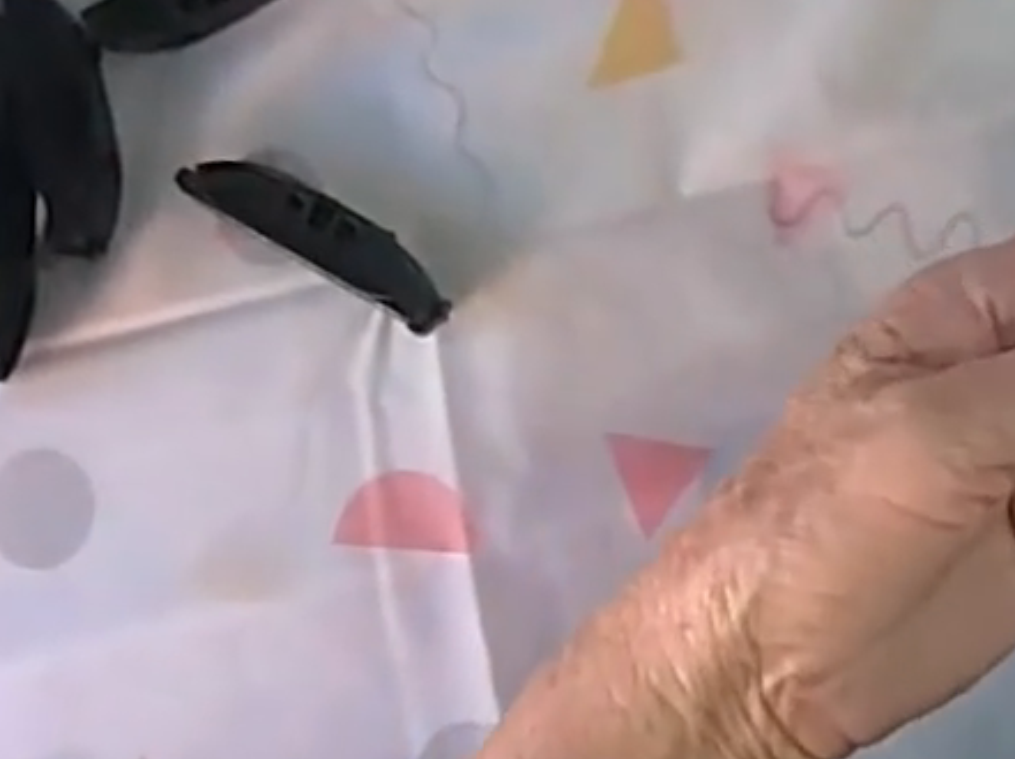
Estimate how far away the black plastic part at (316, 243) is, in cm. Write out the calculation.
Edge pixels: (197, 163), (448, 316)
Physical span ≈ 7.8 cm
Apparent span = √((448 - 197)² + (316 - 163)²) = 294 px
Focal length ≈ 1440 px
Depth = focal length · physical span / apparent span = 1440 · 7.8 / 294 = 38.2 cm
